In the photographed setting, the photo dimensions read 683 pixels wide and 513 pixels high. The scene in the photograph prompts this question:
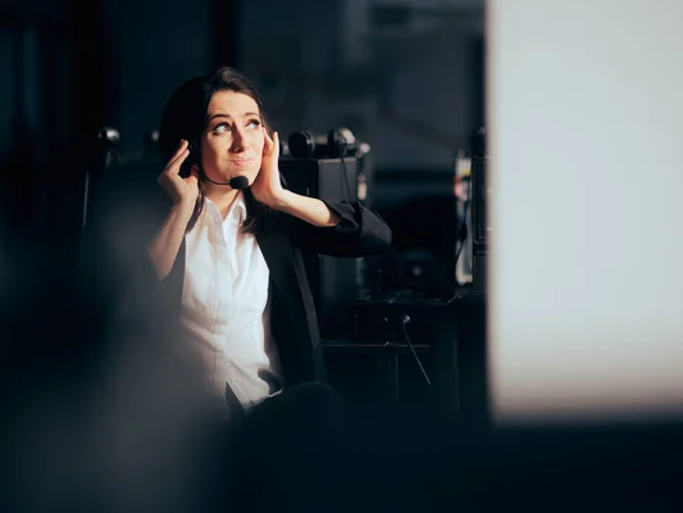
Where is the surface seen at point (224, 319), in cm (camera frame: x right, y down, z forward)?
(-24, 13, 204)

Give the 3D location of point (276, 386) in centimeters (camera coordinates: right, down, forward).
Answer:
(-14, 28, 208)

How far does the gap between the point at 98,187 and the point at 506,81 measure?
106 centimetres

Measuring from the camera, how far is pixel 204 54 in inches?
172

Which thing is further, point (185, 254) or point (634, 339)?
point (634, 339)

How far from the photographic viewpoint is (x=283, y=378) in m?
2.09

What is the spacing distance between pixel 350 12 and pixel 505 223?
122 inches

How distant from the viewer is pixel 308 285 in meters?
2.16

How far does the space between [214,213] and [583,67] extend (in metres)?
1.05

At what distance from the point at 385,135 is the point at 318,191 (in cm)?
340

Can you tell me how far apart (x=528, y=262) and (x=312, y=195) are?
0.63m

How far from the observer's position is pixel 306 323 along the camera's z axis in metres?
2.11

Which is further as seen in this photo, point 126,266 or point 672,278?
point 672,278

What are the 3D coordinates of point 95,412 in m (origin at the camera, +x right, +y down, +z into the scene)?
(-0.58, 0.36, 2.29)

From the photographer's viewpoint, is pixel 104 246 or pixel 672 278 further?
pixel 672 278

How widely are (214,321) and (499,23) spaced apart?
3.75 feet

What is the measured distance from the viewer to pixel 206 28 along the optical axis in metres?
4.41

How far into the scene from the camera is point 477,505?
8.06ft

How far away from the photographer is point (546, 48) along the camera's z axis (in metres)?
2.50

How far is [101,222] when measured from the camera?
2.12m

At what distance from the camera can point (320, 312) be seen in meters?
2.33
